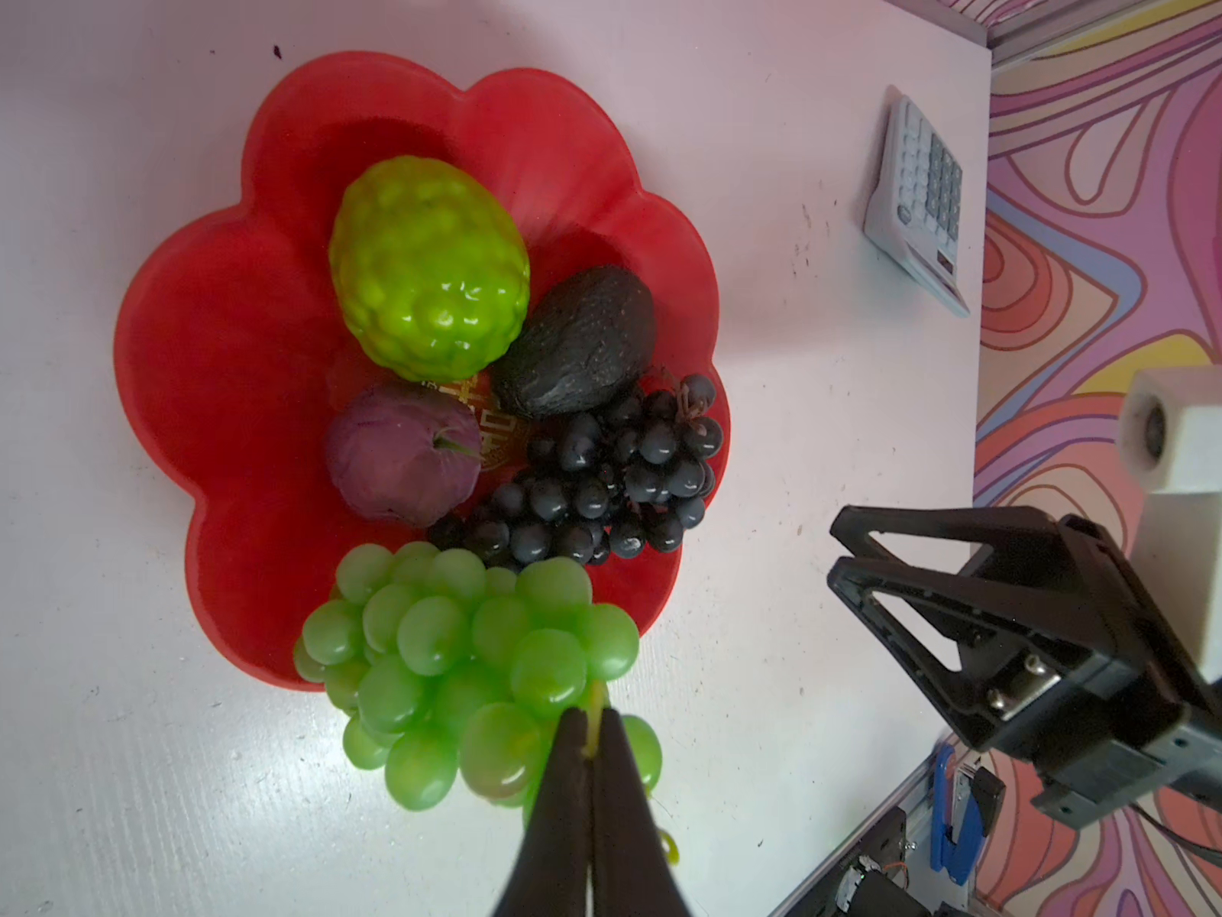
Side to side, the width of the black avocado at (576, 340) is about 2.1 inches.
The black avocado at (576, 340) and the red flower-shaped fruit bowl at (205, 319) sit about 5.3 inches from each other.
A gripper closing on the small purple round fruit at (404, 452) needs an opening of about 2.4 inches.
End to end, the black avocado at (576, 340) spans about 3.4 inches.
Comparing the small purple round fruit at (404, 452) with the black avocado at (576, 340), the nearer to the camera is the small purple round fruit.
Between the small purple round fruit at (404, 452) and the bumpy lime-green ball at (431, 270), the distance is 2.5 inches.
